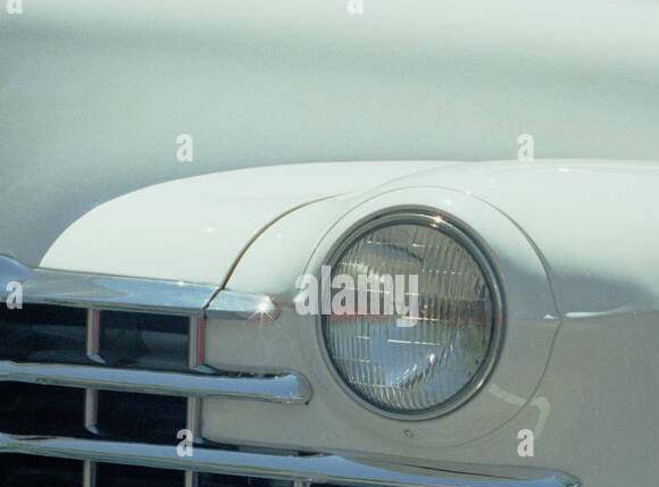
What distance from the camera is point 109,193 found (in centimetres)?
196

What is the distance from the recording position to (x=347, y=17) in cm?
226

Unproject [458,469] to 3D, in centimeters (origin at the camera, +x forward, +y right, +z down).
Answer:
(156, 14, 25)

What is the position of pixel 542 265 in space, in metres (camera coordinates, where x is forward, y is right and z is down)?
(1.55, 0.23, 0.02)

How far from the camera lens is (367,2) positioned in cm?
230

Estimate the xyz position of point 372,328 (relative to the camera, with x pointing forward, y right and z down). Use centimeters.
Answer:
(159, 5, 10)

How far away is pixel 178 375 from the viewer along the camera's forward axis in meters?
1.67

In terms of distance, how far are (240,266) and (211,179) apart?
0.31 m

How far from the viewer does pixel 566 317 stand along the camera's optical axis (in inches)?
60.1

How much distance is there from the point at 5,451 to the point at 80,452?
11 centimetres

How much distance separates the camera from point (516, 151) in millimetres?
2225

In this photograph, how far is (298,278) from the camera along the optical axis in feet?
5.41

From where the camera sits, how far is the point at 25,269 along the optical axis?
1826 mm

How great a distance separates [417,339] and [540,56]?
2.89ft

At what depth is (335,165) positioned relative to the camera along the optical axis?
2.07 meters
